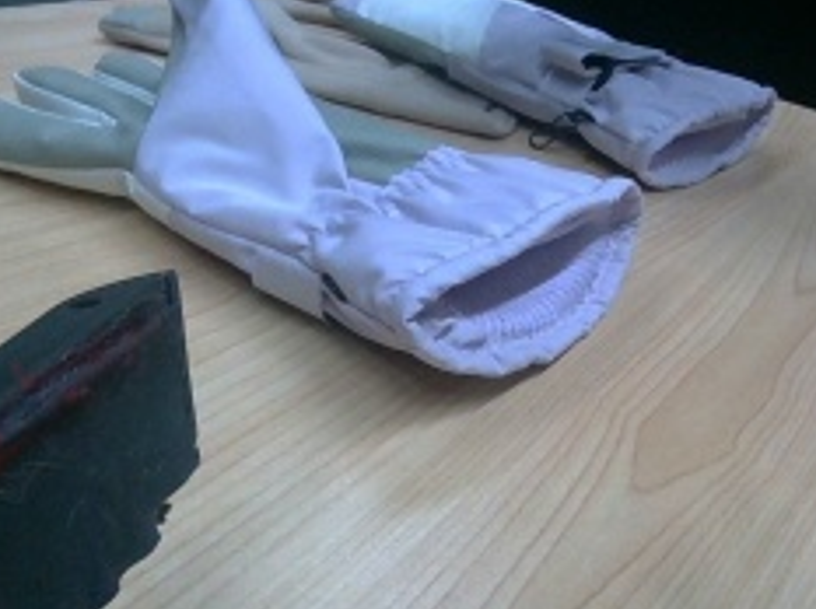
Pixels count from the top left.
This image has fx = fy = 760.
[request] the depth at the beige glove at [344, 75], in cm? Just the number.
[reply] 39
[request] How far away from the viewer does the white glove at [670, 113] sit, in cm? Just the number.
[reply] 33
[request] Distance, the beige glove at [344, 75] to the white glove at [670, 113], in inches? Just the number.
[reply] 7
